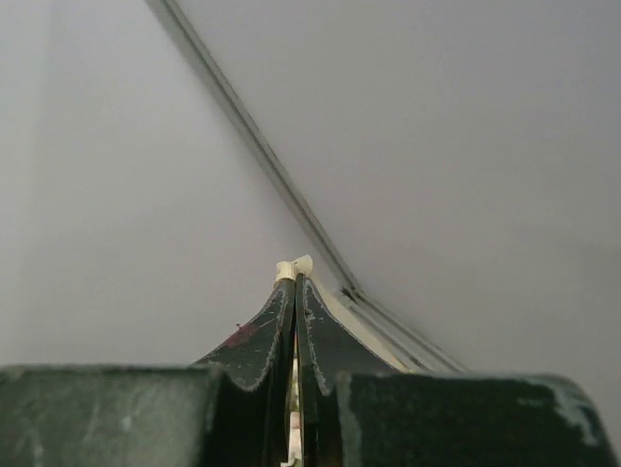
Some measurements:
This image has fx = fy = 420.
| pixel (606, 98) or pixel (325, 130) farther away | pixel (325, 130) |
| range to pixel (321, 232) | 93.3 cm |
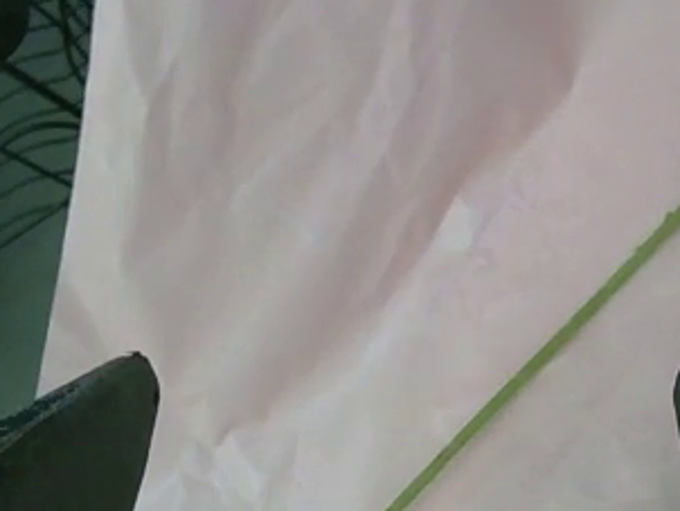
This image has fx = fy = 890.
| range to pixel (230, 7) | 35.3 cm |
